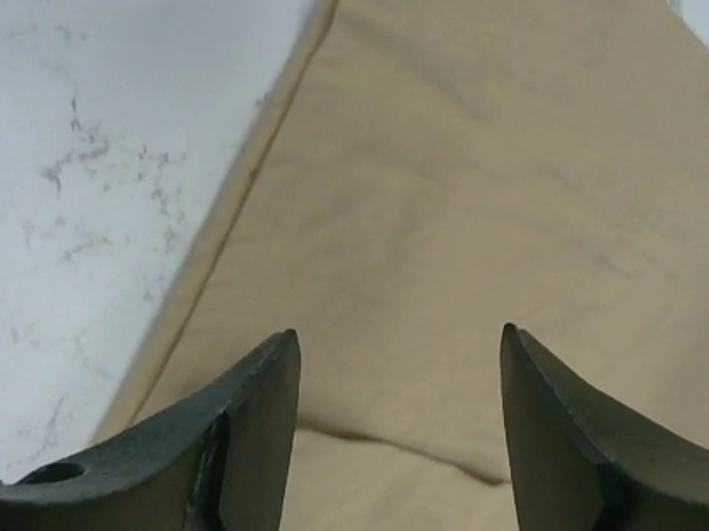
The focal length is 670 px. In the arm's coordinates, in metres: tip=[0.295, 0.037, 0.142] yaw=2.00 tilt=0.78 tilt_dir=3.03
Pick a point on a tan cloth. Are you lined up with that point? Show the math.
Tan cloth: pixel (509, 142)
Where the gripper would land if lowered straight down: (248, 244)
Offset right in the picture: about 0.122 m
Offset up in the picture: about 0.036 m
Picture right, in the arm's axes = (cos(yaw), sin(yaw)) = (cos(2.00), sin(2.00)) = (-0.416, 0.909)
Picture up, in the arm's axes = (-sin(yaw), cos(yaw)) = (-0.909, -0.416)
Move = offset right * picture right + offset up * picture up = 0.122 * (-0.416, 0.909) + 0.036 * (-0.909, -0.416) = (-0.083, 0.096) m
New position = tip + move = (0.295, 0.037) + (-0.083, 0.096) = (0.212, 0.133) m
Distance to move = sqrt((-0.083)^2 + 0.096^2) = 0.127 m
Lined up (within 0.02 m)? 0.127 >= 0.02, so no
